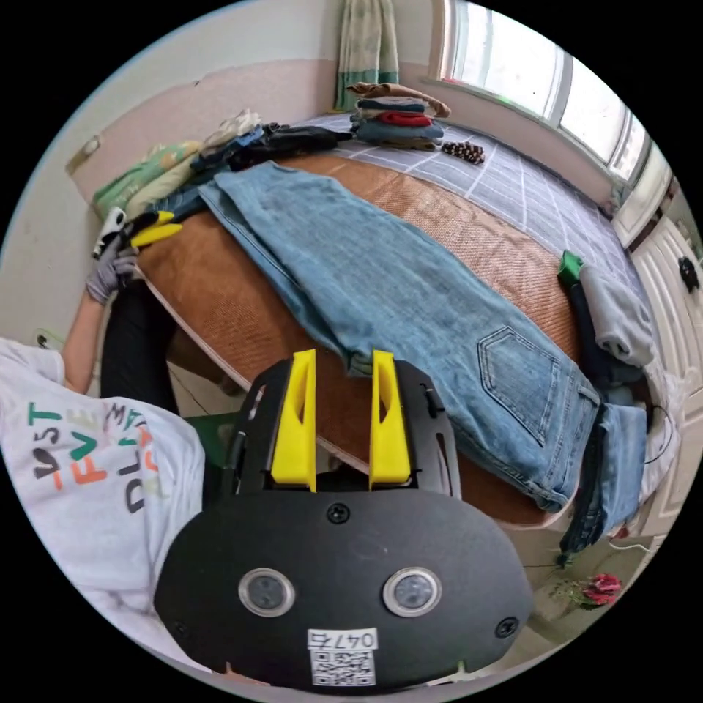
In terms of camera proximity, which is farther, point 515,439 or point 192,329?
point 192,329

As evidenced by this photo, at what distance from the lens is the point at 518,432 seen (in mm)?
331

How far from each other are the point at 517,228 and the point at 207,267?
1.142m

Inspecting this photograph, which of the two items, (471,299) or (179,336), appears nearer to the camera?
(471,299)

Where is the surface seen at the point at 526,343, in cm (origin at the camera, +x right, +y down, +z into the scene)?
(41.6, -4.0, 40.0)

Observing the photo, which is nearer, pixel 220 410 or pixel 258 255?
pixel 258 255

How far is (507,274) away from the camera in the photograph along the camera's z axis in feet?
1.652

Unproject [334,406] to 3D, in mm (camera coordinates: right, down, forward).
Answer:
(-38, 85, 379)

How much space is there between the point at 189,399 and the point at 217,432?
2.656 feet

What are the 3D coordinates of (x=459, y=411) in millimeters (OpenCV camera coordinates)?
(199, 97, 357)

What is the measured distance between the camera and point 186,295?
0.447 metres

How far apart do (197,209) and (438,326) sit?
975 mm

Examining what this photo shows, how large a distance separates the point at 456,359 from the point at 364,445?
0.819 ft

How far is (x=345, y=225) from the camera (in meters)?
0.502

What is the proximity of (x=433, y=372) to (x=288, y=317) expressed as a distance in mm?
318

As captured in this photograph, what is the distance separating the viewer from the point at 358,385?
38.9cm

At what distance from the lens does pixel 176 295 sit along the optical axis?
1.481 feet

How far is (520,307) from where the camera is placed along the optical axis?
0.465m

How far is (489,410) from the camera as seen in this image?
0.355 m

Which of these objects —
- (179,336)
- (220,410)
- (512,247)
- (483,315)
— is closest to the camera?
(483,315)

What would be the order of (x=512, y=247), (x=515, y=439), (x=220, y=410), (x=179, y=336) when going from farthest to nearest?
(x=220, y=410)
(x=179, y=336)
(x=512, y=247)
(x=515, y=439)

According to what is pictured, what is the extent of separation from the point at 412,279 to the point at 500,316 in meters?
0.238

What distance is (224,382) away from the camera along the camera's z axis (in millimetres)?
1094
